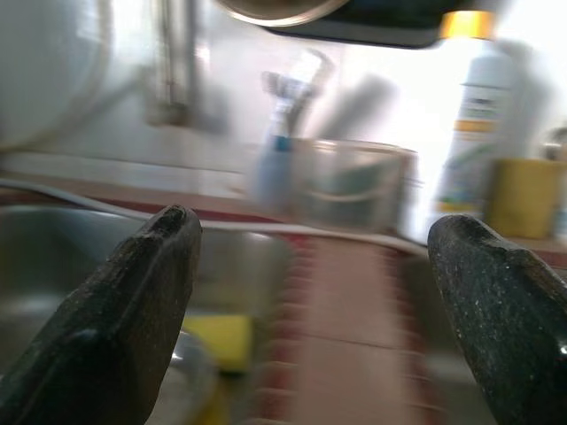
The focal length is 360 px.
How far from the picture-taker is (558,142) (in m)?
0.41

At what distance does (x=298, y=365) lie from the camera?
0.20m

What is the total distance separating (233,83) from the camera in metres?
0.46

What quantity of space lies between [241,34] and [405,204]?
11.18 inches

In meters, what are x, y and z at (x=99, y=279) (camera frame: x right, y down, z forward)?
(-0.033, 0.013, 0.064)

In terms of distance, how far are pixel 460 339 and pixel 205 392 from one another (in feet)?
0.80

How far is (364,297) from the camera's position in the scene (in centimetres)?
27.4

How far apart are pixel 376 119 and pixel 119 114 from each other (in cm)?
34.6

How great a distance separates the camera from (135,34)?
45.7 centimetres

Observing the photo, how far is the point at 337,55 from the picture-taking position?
43.0cm

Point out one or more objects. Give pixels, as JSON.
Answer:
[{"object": "clear container", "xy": [351, 181]}]

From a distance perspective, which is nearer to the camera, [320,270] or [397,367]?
[397,367]

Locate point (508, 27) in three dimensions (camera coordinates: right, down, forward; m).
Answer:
(0.252, -0.200, 0.395)

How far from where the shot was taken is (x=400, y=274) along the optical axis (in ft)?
1.07

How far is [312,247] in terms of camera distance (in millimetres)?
359

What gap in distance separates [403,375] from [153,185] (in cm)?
42.3

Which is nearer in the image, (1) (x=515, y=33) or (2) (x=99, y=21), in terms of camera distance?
(1) (x=515, y=33)

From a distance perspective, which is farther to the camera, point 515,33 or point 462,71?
point 515,33
